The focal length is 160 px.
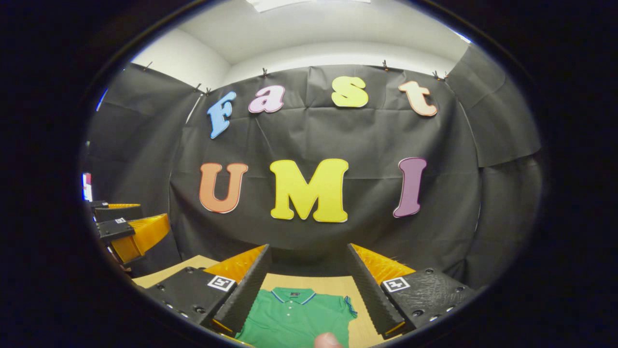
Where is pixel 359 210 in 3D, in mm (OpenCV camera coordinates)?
(217, 159, 629)

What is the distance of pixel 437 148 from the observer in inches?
23.91

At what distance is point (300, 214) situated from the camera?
0.669m

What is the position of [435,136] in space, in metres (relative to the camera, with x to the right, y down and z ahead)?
(0.702, -0.263, 0.612)

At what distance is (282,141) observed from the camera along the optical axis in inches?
29.27

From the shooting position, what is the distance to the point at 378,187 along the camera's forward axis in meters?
0.628

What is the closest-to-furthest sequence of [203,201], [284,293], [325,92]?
1. [284,293]
2. [203,201]
3. [325,92]

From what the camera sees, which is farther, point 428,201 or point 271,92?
point 271,92

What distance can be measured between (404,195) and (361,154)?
0.297m

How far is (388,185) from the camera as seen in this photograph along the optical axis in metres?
0.620

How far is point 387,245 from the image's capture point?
614 mm

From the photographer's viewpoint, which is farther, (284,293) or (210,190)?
(210,190)

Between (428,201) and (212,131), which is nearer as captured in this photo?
(428,201)

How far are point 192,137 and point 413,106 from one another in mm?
1460

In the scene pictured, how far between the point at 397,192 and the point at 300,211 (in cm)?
45.0

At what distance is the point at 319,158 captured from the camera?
0.696m

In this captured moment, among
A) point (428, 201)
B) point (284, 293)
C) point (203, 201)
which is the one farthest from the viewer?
point (203, 201)

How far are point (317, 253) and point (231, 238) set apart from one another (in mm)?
442

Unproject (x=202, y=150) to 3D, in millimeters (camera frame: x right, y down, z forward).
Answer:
(-678, -202, 789)

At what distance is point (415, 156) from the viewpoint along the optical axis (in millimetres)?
629

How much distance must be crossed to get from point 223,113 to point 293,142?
0.611 metres

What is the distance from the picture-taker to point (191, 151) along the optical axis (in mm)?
780

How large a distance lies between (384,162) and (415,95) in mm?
631
